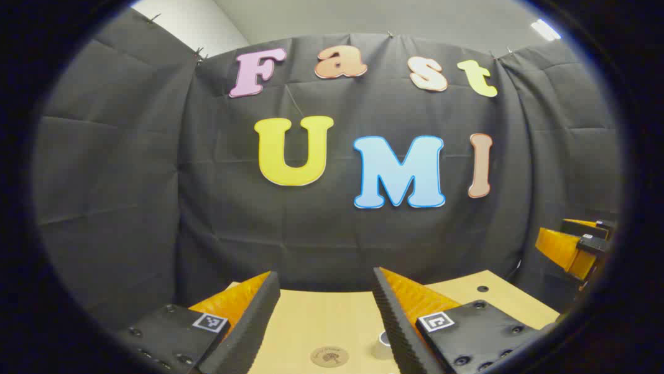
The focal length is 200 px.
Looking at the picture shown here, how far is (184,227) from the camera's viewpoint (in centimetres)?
84.8

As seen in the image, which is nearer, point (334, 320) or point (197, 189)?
point (334, 320)

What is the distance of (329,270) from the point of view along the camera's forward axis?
84.5 centimetres

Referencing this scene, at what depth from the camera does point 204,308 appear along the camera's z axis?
7.1cm

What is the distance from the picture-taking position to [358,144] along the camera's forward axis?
0.844 m

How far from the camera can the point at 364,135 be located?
870 mm

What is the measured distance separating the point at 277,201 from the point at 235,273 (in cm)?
50.9

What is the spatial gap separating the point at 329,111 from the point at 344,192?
0.448m

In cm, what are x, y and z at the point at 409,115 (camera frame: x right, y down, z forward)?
(38.7, -39.9, 86.6)

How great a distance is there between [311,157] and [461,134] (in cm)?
77.4

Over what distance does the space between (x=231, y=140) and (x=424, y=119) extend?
0.996 meters

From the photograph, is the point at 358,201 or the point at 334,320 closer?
the point at 334,320

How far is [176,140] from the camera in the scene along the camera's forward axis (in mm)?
841

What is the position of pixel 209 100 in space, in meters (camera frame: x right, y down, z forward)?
(-0.749, -0.594, 0.921)

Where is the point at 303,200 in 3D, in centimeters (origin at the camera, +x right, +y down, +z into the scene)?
(-12.6, 6.6, 85.4)

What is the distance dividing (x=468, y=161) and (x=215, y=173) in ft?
4.186

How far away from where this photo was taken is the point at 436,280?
791 mm

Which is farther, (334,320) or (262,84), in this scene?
(262,84)

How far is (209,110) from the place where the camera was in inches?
35.95

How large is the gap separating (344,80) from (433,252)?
3.512ft

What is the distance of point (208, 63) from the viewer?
0.953 metres
